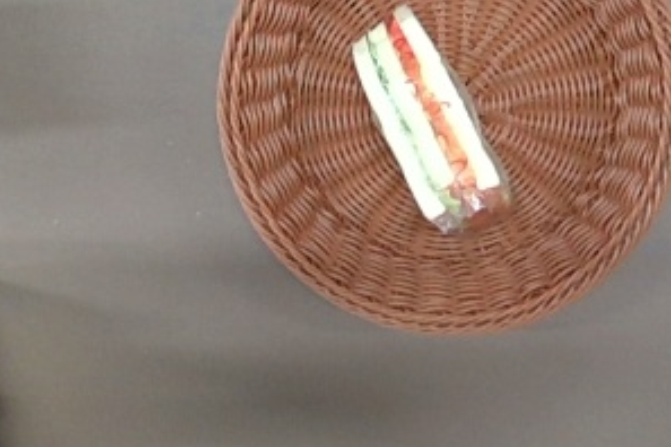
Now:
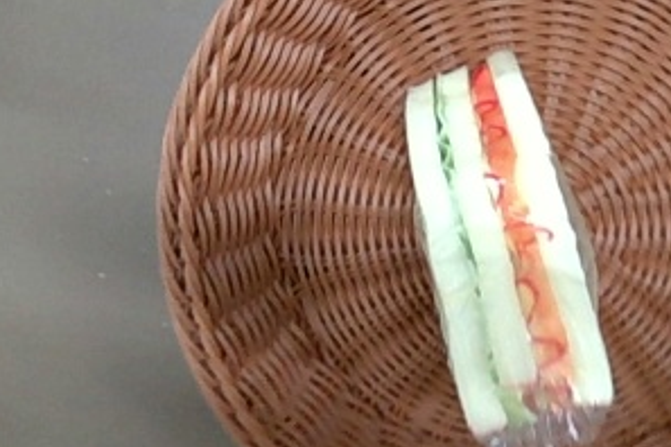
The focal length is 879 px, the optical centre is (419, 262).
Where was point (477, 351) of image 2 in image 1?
[422, 177]
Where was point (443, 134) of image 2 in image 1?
[378, 65]
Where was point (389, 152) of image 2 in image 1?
[352, 86]
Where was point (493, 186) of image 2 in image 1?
[411, 86]
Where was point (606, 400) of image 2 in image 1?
[497, 185]
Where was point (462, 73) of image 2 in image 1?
[381, 26]
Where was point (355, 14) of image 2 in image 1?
[309, 8]
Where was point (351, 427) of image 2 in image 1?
[375, 263]
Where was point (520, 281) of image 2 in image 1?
[437, 134]
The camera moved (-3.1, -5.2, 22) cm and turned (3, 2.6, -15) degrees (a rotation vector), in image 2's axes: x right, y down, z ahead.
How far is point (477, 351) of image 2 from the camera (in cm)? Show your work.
Same point in image 1: (422, 177)
Lens distortion: small
Without the rotation = (422, 177) rotated by (-3, -2.6, 15) degrees = (398, 221)
Shift in y = 221 − 351 = -130 px
Pixels from centre = 221 − 262 = -41 px
Depth = (focal length × move down − pixels from centre × move ahead) ÷ shift = (879 × (-5.2) − (-41) × 22) ÷ (-130) = (-4570.8 − (-902)) ÷ (-130) = -3668.8 ÷ (-130) = 28.2 cm
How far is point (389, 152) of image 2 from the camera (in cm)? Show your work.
Same point in image 1: (352, 86)
Lens distortion: small
Without the rotation = (352, 86) rotated by (-3, -2.6, 15) degrees = (355, 116)
Shift in y = 116 − 152 = -36 px
Pixels from centre = 116 − 262 = -146 px
Depth = (focal length × move down − pixels from centre × move ahead) ÷ shift = (879 × (-5.2) − (-146) × 22) ÷ (-36) = (-4570.8 − (-3212)) ÷ (-36) = -1358.8 ÷ (-36) = 37.7 cm
